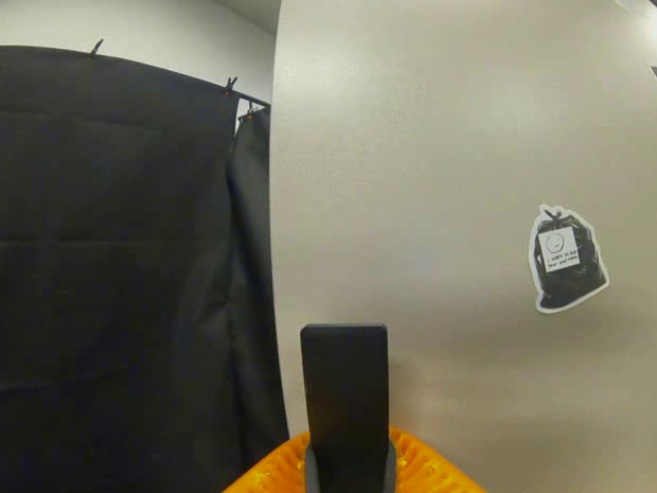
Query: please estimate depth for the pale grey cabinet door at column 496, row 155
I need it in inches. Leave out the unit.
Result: 5.7
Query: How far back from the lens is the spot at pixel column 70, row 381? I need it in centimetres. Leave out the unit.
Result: 59.7
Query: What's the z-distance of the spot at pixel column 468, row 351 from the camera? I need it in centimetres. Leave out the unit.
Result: 14.0
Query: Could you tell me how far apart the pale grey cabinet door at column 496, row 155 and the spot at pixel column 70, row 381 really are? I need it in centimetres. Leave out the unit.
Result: 95.9
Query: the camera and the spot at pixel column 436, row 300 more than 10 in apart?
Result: No.
